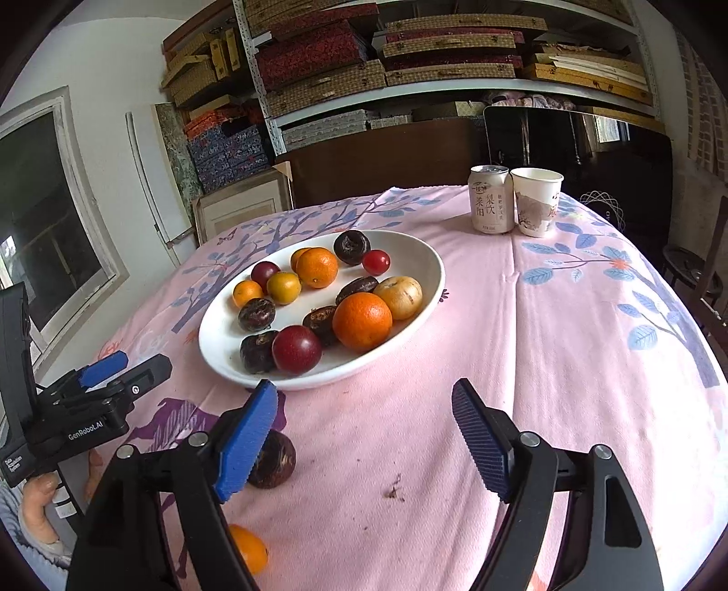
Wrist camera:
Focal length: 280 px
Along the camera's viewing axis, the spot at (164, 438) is 19.4 centimetres out.
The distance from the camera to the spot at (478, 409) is 8.9 centimetres.
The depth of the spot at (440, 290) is 22.1 centimetres.
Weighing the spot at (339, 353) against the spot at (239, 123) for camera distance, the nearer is the spot at (339, 353).
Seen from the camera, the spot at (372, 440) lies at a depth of 17.1 centimetres.
